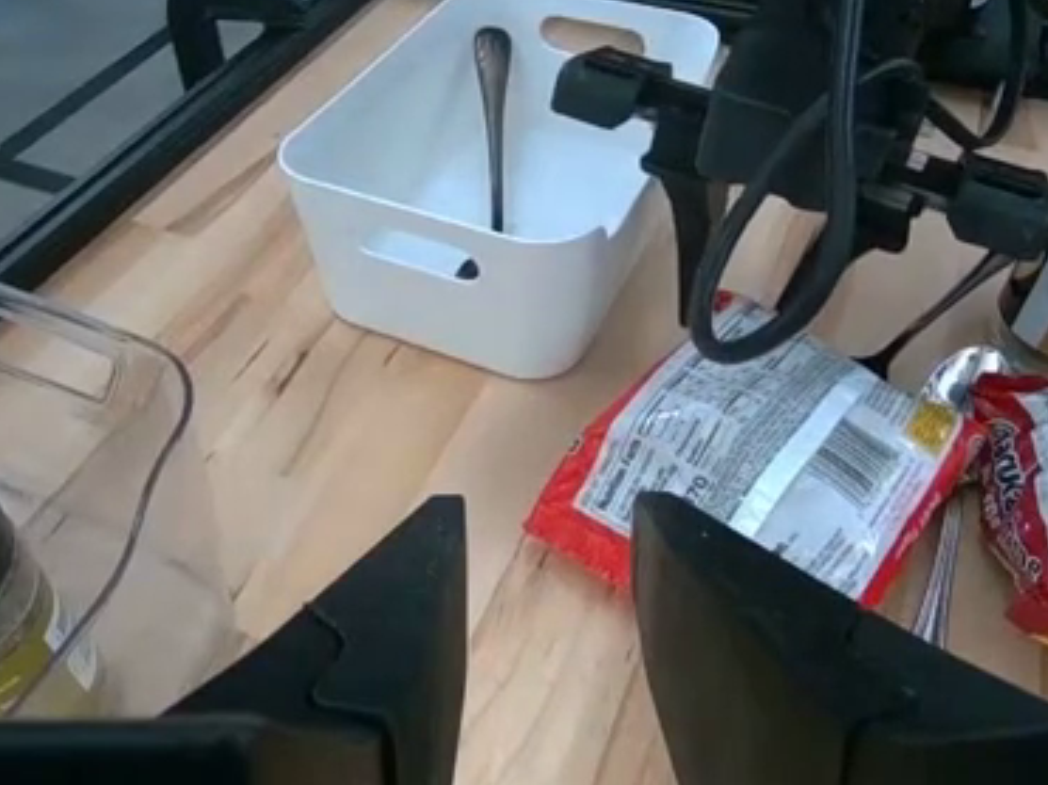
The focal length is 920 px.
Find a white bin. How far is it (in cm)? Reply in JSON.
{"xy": [379, 159], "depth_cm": 44.4}
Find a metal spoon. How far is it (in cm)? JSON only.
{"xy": [975, 362], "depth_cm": 35.7}
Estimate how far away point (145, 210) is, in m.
0.488
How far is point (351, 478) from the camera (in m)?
0.360
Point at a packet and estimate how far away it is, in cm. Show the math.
Position in the image: (783, 439)
Edge pixels: (606, 410), (902, 555)
Span in the image = √((902 − 606)² + (555 − 410)²) = 330 px
Real span ≈ 10.6 cm
Depth = focal length × real span ÷ span in the image = 920 × 10.6 ÷ 330 = 29.6 cm
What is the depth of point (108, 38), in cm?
254.7
